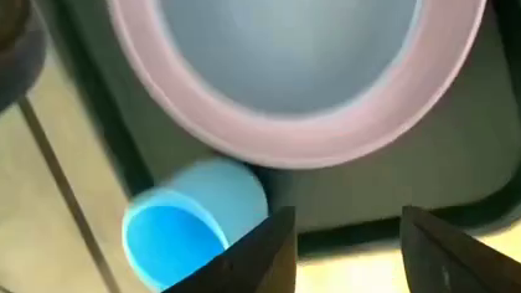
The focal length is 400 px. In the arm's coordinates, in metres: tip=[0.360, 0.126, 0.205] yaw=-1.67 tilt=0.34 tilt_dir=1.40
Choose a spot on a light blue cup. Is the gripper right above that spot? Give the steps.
Light blue cup: pixel (175, 232)
Spot straight below the gripper: (417, 108)
Gap right in the image ≈ -0.167 m
Gap up in the image ≈ -0.100 m
Image right, in the arm's axes = (cos(yaw), sin(yaw)) = (cos(-1.67), sin(-1.67)) = (-0.099, -0.995)
Image up, in the arm's axes = (-sin(yaw), cos(yaw)) = (0.995, -0.099)
Move = gap right × image right + gap up × image up = -0.167 × (-0.099, -0.995) + (-0.100) × (0.995, -0.099) = (-0.083, 0.176) m
Goal = tip + move = (0.360, 0.126) + (-0.083, 0.176) = (0.277, 0.302) m
Length of the move = √((-0.083)² + 0.176²) = 0.195 m
Lined up (within 0.02 m)? 0.195 ≥ 0.02, so no
